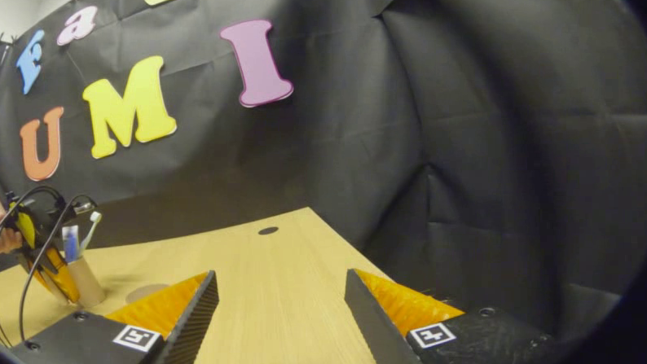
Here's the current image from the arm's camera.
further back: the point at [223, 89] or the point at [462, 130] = the point at [223, 89]
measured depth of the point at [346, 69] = 0.765 m
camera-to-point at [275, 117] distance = 0.765 m
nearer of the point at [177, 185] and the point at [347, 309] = the point at [347, 309]
